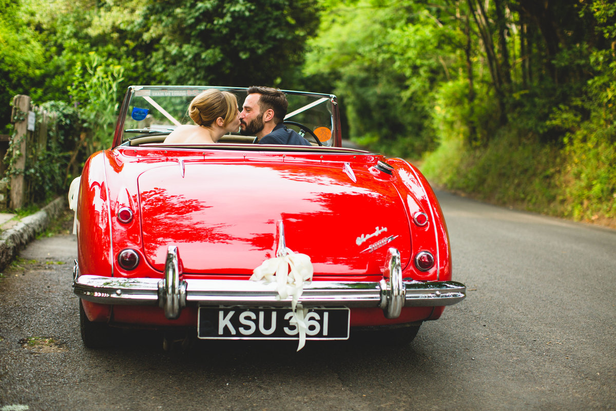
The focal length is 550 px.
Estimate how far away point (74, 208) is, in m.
3.509
